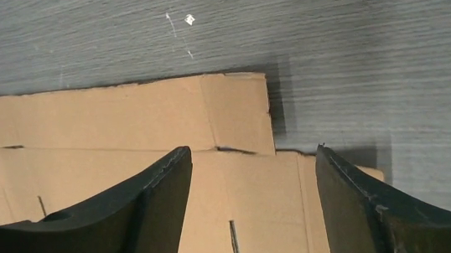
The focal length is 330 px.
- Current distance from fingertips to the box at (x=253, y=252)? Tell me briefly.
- 15.2 centimetres in a straight line.
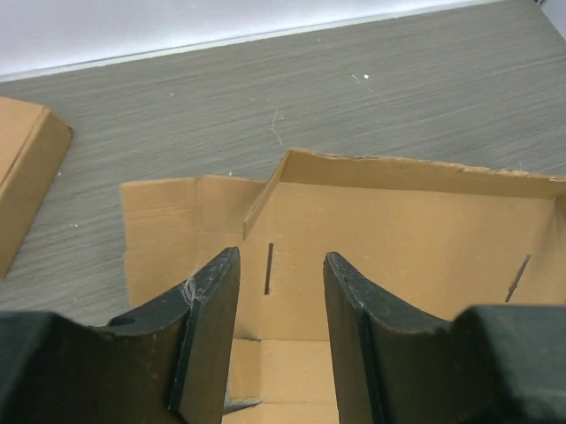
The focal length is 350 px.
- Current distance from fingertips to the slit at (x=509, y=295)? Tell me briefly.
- 32.7 centimetres in a straight line.
